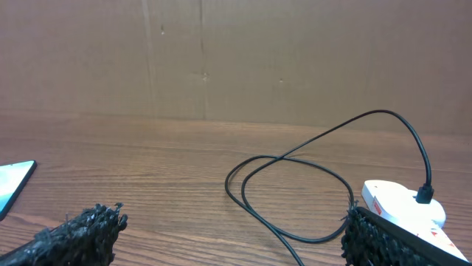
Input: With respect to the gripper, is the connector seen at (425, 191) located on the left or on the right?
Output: right
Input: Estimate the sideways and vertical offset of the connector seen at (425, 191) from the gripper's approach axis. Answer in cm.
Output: right by 22.9 cm; down by 11.2 cm
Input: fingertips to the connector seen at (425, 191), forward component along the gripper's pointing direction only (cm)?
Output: about 15.9 cm
